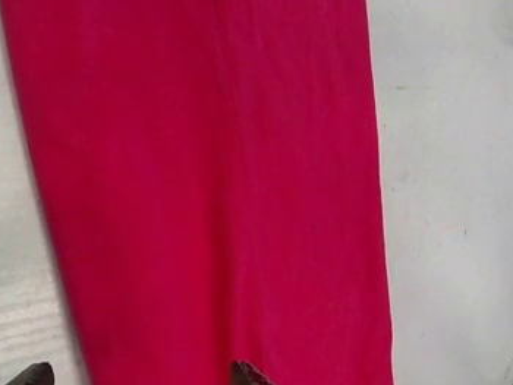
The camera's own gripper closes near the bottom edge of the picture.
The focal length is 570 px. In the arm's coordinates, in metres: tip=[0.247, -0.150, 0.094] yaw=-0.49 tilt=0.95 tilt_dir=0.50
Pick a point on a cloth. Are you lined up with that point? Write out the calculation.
Cloth: pixel (191, 68)
Spot straight below the gripper: (11, 321)
Gap right in the picture ≈ 0.084 m
Gap up in the picture ≈ 0.106 m
Picture right, in the arm's axes = (cos(yaw), sin(yaw)) = (cos(-0.49), sin(-0.49)) = (0.882, -0.471)
Picture up, in the arm's axes = (-sin(yaw), cos(yaw)) = (0.471, 0.882)
Move = gap right × picture right + gap up × picture up = 0.084 × (0.882, -0.471) + 0.106 × (0.471, 0.882) = (0.124, 0.054) m
Target = tip + move = (0.247, -0.150) + (0.124, 0.054) = (0.371, -0.096) m
Length of the move = √(0.124² + 0.054²) = 0.135 m
Lined up (within 0.02 m)? 0.135 ≥ 0.02, so no
